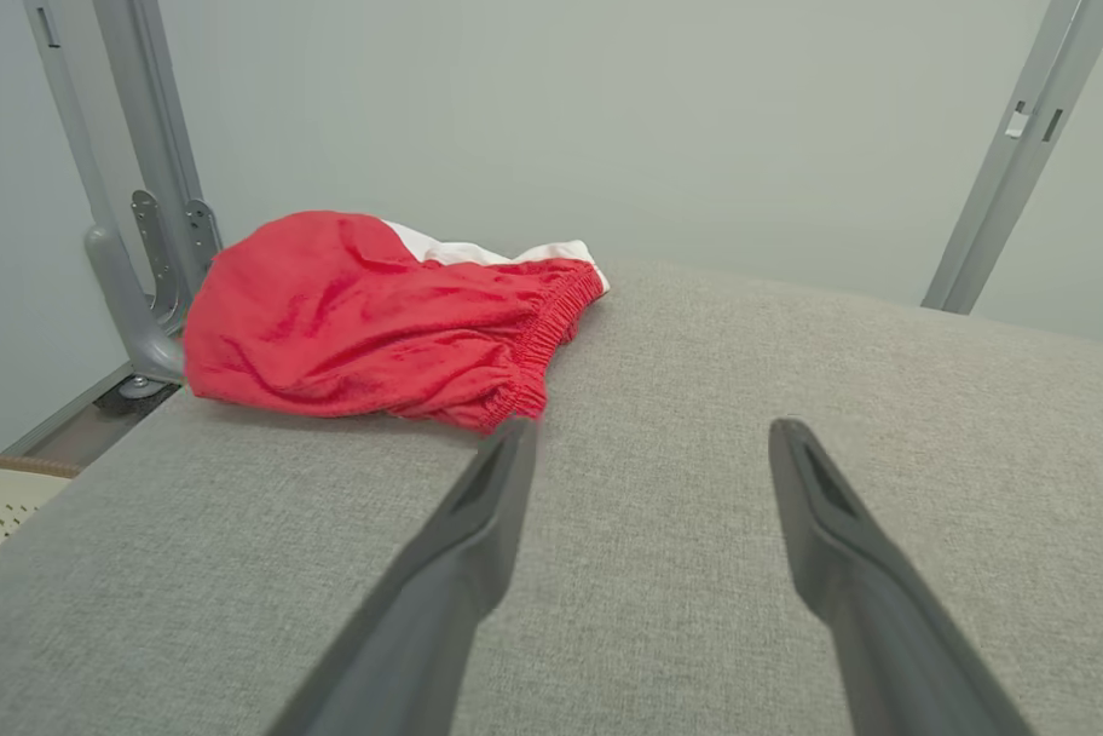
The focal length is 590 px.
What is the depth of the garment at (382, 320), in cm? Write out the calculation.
True size ~ 18.0 cm
Opposite edges: (196, 297), (560, 342)
Size in the image = sqrt((560 - 196)**2 + (342 - 297)**2) = 367 px
Distance = focal length * true size / size in the image = 590 * 18.0 / 367 = 28.9 cm
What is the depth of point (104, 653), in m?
0.181
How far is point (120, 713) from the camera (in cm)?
16.7
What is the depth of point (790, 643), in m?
0.206
